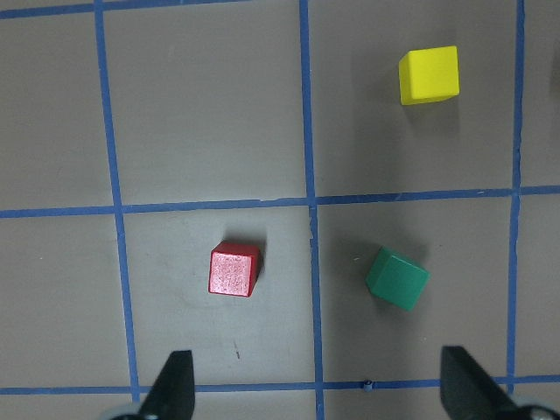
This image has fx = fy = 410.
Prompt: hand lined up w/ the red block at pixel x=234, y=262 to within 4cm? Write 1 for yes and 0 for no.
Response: 0

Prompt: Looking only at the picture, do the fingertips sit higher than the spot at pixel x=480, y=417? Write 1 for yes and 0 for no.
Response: 1

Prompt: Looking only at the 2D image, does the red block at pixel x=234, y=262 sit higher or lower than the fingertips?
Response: higher

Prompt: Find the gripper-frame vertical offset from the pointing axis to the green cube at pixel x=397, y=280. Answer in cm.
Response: 5.2 down

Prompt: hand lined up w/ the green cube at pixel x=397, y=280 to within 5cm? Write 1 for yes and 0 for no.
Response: 0

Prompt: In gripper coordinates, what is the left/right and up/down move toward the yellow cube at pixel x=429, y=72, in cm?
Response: 13.9 right and 17.2 up

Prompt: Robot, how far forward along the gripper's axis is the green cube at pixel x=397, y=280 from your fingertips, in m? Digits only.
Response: 0.287

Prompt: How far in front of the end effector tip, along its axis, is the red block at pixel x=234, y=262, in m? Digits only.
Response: 0.293

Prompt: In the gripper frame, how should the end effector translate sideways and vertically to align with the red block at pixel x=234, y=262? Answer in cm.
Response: 6.9 left and 3.3 down

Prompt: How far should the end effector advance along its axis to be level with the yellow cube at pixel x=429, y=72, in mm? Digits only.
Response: 286

